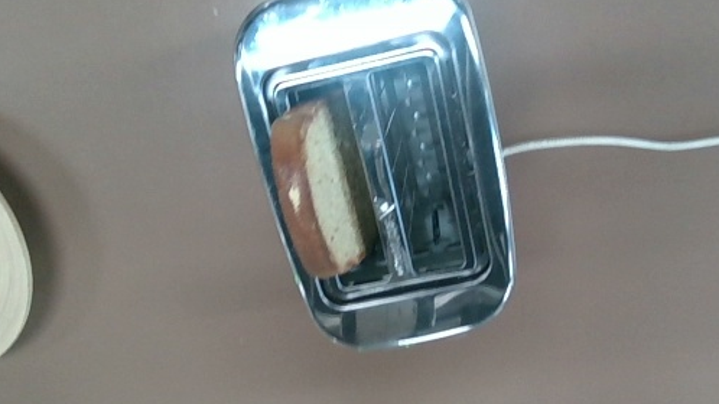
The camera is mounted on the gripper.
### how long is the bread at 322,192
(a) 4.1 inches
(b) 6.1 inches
a

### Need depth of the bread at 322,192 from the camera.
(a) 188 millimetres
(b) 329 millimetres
b

